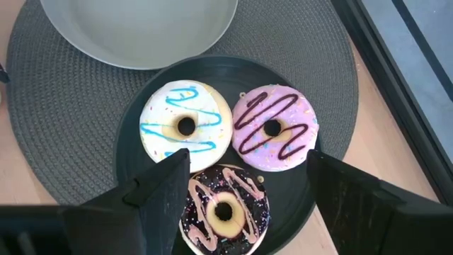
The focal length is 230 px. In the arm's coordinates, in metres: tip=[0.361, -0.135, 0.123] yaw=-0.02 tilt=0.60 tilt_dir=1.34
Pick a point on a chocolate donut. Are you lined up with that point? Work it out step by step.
Chocolate donut: pixel (224, 223)
Spot straight below the gripper: (222, 173)
Error right in the picture ≈ 0.002 m
Error up in the picture ≈ -0.041 m
Picture right, in the arm's axes = (cos(yaw), sin(yaw)) = (cos(-0.02), sin(-0.02)) = (1.000, -0.020)
Picture up, in the arm's axes = (-sin(yaw), cos(yaw)) = (0.020, 1.000)
Move = error right × picture right + error up × picture up = 0.002 × (1.000, -0.020) + (-0.041) × (0.020, 1.000) = (0.001, -0.041) m
Goal = tip + move = (0.361, -0.135) + (0.001, -0.041) = (0.362, -0.176) m
Length of the move = √(0.001² + (-0.041)²) = 0.041 m
Lined up (within 0.02 m)? 0.041 ≥ 0.02, so no
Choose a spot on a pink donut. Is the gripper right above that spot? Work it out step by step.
Pink donut: pixel (274, 105)
Spot straight below the gripper: (222, 173)
Error right in the picture ≈ 0.046 m
Error up in the picture ≈ 0.061 m
Picture right, in the arm's axes = (cos(yaw), sin(yaw)) = (cos(-0.02), sin(-0.02)) = (1.000, -0.020)
Picture up, in the arm's axes = (-sin(yaw), cos(yaw)) = (0.020, 1.000)
Move = error right × picture right + error up × picture up = 0.046 × (1.000, -0.020) + 0.061 × (0.020, 1.000) = (0.047, 0.060) m
Goal = tip + move = (0.361, -0.135) + (0.047, 0.060) = (0.408, -0.075) m
Length of the move = √(0.047² + 0.060²) = 0.076 m
Lined up (within 0.02 m)? 0.076 ≥ 0.02, so no
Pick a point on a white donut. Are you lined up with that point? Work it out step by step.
White donut: pixel (186, 99)
Spot straight below the gripper: (222, 173)
Error right in the picture ≈ -0.033 m
Error up in the picture ≈ 0.062 m
Picture right, in the arm's axes = (cos(yaw), sin(yaw)) = (cos(-0.02), sin(-0.02)) = (1.000, -0.020)
Picture up, in the arm's axes = (-sin(yaw), cos(yaw)) = (0.020, 1.000)
Move = error right × picture right + error up × picture up = -0.033 × (1.000, -0.020) + 0.062 × (0.020, 1.000) = (-0.032, 0.063) m
Goal = tip + move = (0.361, -0.135) + (-0.032, 0.063) = (0.329, -0.072) m
Length of the move = √((-0.032)² + 0.063²) = 0.071 m
Lined up (within 0.02 m)? 0.071 ≥ 0.02, so no
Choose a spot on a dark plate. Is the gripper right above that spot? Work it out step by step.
Dark plate: pixel (235, 74)
Spot straight below the gripper: (222, 173)
Error right in the picture ≈ 0.015 m
Error up in the picture ≈ 0.102 m
Picture right, in the arm's axes = (cos(yaw), sin(yaw)) = (cos(-0.02), sin(-0.02)) = (1.000, -0.020)
Picture up, in the arm's axes = (-sin(yaw), cos(yaw)) = (0.020, 1.000)
Move = error right × picture right + error up × picture up = 0.015 × (1.000, -0.020) + 0.102 × (0.020, 1.000) = (0.017, 0.102) m
Goal = tip + move = (0.361, -0.135) + (0.017, 0.102) = (0.378, -0.033) m
Length of the move = √(0.017² + 0.102²) = 0.103 m
Lined up (within 0.02 m)? 0.103 ≥ 0.02, so no
